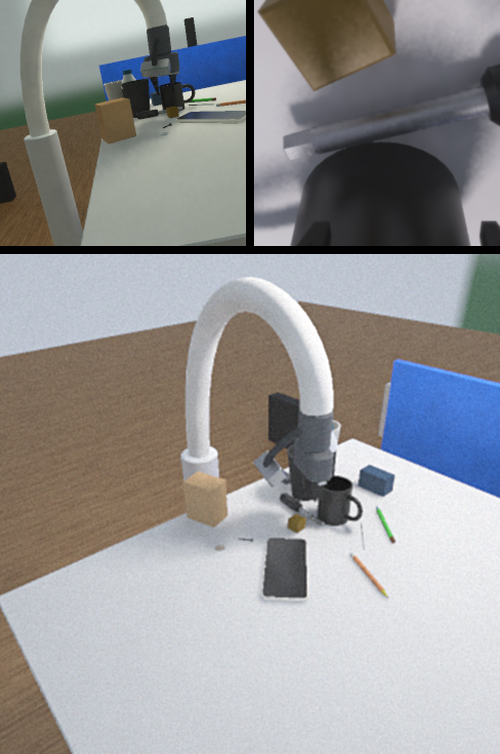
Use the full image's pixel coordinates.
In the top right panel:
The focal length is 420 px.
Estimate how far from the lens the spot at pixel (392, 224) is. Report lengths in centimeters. 12.4 centimeters
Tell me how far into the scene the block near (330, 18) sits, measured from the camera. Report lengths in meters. 0.103 meters
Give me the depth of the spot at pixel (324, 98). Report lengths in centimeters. 14.6 centimeters
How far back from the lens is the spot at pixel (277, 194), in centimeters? 17.2 centimeters
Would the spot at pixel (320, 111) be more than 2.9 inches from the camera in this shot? yep
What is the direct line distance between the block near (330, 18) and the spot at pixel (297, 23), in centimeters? 0.8 centimeters
